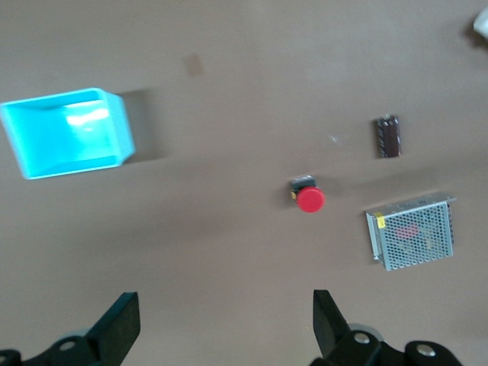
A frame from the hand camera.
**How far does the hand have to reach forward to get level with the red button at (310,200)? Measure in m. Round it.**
0.26 m.

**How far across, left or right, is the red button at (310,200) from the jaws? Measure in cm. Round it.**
10 cm right.

